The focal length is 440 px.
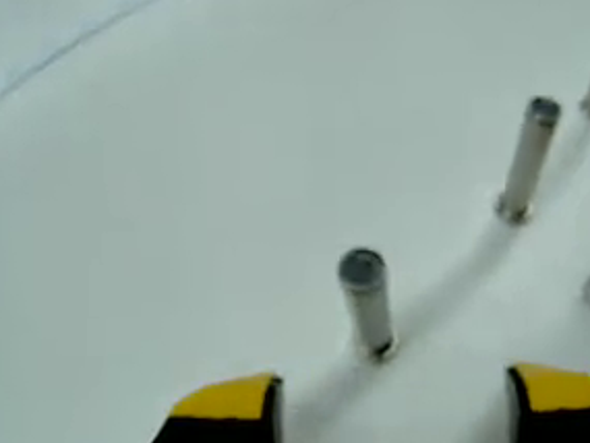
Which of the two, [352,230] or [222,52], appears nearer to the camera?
[352,230]

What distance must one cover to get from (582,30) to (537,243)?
0.18m

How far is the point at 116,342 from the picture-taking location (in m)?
0.17

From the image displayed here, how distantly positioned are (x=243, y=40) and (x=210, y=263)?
0.541 feet

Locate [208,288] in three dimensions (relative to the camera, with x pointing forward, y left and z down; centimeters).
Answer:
(17.7, 3.6, 2.8)

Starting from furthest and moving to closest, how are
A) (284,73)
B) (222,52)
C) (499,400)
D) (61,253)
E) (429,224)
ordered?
(222,52)
(284,73)
(61,253)
(429,224)
(499,400)

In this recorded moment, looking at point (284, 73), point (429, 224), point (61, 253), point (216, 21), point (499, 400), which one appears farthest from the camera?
point (216, 21)

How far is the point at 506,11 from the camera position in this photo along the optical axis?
249 millimetres

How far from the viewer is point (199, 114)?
238 millimetres

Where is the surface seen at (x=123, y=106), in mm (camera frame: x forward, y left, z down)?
(260, 112, -69)

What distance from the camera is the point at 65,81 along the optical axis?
11.70 inches

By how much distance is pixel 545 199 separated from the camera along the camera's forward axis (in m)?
0.17

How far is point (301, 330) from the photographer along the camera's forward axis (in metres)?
0.16

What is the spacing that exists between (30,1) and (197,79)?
0.41m

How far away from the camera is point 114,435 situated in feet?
0.48

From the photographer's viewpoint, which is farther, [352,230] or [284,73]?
[284,73]

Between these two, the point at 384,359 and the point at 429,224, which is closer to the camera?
the point at 384,359

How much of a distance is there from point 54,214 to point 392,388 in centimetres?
19.2

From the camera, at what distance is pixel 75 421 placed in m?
0.15

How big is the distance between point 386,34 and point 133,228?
18.6cm

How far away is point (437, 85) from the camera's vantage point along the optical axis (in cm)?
21.7

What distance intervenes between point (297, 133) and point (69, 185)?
13.5 cm

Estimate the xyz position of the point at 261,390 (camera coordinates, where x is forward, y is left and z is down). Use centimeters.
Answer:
(10.2, 0.9, 4.1)
